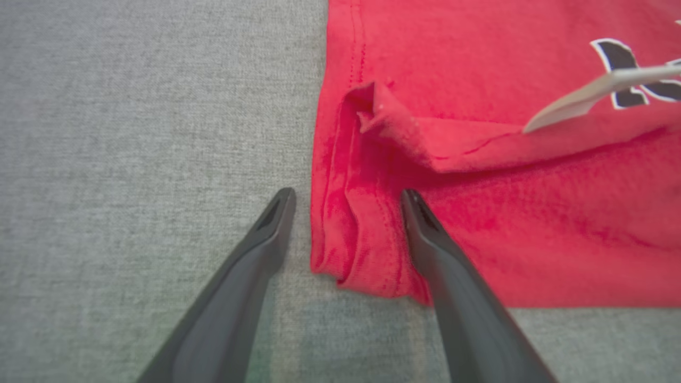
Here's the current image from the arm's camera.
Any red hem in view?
Yes
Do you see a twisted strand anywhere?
No
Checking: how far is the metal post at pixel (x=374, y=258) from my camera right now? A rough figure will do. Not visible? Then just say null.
null
